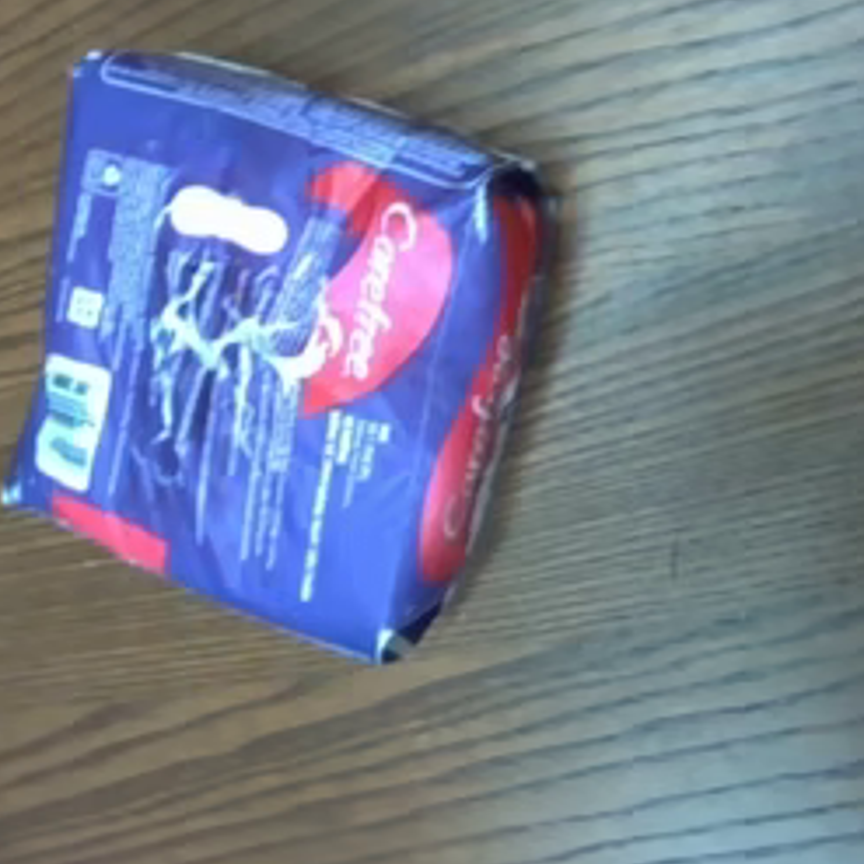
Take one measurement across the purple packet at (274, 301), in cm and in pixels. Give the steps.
Physical size ≈ 12.6 cm
Endpoints: (191, 584), (335, 98)
Size in the image = √((335 − 191)² + (584 − 98)²) = 507 px
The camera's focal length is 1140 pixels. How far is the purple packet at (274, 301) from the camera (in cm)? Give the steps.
Depth = focal length × physical size ÷ size in the image = 1140 × 12.6 ÷ 507 = 28.3 cm
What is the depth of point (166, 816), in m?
0.369
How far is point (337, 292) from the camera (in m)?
0.259
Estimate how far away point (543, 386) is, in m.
0.309
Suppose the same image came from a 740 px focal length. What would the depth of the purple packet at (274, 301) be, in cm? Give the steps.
Depth = focal length × physical size ÷ size in the image = 740 × 12.6 ÷ 507 = 18.4 cm
